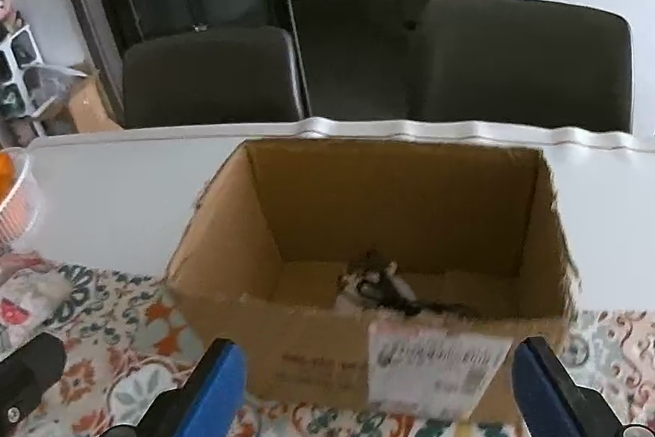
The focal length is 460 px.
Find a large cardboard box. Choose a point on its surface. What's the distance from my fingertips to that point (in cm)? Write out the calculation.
Where the fingertips would meet: at (381, 351), depth ≈ 12.9 cm
Large cardboard box: at (468, 224), depth ≈ 36.7 cm
Forward = object depth - fingertip depth = 36.7 - 12.9 = 23.8 cm
Right of the fingertips ≈ 7.2 cm
Down from the fingertips ≈ -3.7 cm
Total distance = sqrt(forward^2 + right^2 + down^2) = sqrt(23.8^2 + 7.2^2 + (-3.7)^2) = 25.1 cm
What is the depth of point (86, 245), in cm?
51.4
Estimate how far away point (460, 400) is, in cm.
28.3
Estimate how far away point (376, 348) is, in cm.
24.5
